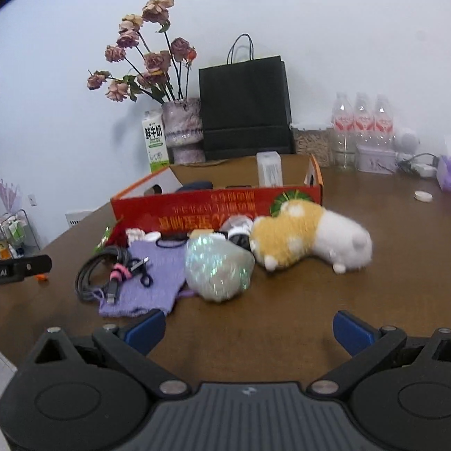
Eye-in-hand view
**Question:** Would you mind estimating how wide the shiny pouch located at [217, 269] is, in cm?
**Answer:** 6.8 centimeters

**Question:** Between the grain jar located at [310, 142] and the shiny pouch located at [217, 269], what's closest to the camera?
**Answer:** The shiny pouch

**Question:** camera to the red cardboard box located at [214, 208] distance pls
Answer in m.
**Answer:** 0.359 meters

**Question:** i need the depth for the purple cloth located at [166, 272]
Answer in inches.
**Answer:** 11.9 inches

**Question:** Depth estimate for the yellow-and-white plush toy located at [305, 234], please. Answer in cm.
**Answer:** 28.1 centimeters

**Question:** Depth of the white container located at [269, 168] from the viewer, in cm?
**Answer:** 45.2 centimeters

